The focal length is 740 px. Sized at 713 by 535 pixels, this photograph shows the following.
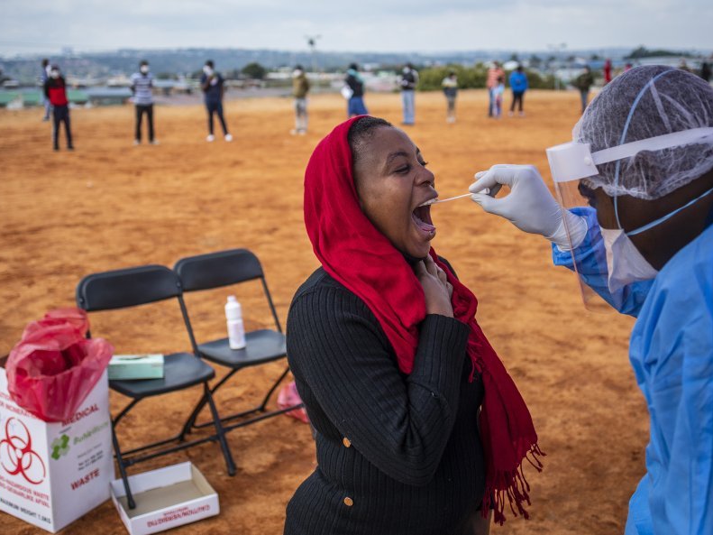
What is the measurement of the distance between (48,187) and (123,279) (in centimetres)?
1008

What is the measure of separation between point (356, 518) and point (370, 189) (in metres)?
0.96

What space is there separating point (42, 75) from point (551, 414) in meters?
23.5

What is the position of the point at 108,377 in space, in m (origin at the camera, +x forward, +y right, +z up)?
(4.29, -1.46, -0.65)

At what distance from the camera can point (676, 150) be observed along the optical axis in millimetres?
1758

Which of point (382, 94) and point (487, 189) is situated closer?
point (487, 189)

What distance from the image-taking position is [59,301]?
744 cm

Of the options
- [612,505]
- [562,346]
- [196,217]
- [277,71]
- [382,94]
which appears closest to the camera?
[612,505]

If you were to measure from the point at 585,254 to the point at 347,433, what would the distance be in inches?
42.0

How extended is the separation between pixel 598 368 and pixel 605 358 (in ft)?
0.70

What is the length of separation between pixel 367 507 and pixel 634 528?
2.35 feet

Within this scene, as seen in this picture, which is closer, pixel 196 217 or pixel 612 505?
pixel 612 505

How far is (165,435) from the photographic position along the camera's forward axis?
16.2 ft

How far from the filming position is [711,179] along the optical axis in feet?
5.80

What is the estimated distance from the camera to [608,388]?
17.8 ft

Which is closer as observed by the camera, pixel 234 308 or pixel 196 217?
pixel 234 308

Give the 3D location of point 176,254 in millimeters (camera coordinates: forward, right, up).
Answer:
(8955, -2203, 154)

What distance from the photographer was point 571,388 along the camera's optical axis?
541 cm

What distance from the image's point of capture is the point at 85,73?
64713 mm

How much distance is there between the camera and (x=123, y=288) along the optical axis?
15.9ft

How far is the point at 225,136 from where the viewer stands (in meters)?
20.7

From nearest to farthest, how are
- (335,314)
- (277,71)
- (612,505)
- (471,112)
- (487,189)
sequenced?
(335,314) < (487,189) < (612,505) < (471,112) < (277,71)

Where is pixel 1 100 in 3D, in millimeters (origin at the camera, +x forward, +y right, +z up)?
(33654, -16486, 7747)
